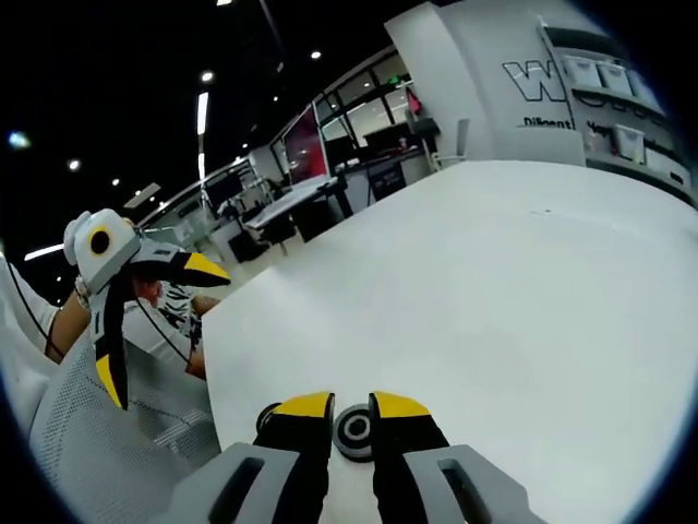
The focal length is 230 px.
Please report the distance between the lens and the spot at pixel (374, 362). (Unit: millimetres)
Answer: Approximately 203 mm
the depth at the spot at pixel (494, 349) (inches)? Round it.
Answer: Approximately 6 in
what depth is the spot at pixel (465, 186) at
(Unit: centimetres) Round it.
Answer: Approximately 56 cm
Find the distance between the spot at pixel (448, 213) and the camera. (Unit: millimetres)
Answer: Approximately 429 mm
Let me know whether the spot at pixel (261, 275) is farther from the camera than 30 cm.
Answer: Yes
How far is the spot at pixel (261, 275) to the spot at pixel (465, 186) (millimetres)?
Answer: Approximately 586 mm
